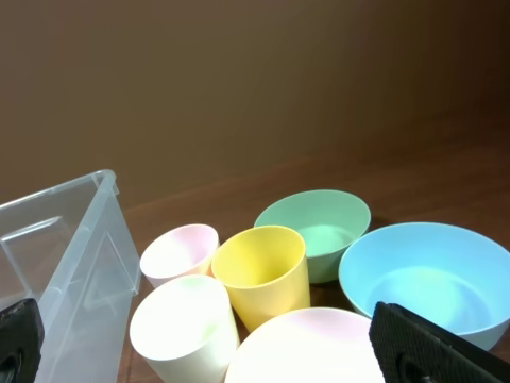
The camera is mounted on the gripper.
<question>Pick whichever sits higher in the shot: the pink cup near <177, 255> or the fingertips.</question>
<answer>The pink cup near <177, 255>.</answer>
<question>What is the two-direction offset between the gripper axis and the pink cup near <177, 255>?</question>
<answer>Left: 1.6 in; down: 5.4 in.</answer>
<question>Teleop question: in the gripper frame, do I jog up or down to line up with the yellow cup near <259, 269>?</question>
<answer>Down.</answer>
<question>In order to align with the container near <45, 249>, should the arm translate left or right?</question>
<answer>Left.</answer>
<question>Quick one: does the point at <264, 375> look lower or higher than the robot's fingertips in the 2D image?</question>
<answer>Lower.</answer>
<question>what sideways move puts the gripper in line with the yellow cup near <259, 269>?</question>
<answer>Right: 1.5 in.</answer>
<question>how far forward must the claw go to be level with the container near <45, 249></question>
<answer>Approx. 11.9 in.</answer>
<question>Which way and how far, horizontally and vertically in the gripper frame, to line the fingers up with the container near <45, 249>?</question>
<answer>Left: 8.9 in; down: 7.3 in.</answer>
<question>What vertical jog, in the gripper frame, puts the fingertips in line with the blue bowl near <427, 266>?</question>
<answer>Down: 4.7 in.</answer>
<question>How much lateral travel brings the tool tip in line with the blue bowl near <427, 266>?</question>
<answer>Right: 7.5 in.</answer>
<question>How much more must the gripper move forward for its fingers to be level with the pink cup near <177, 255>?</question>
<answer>Approx. 8.7 in.</answer>
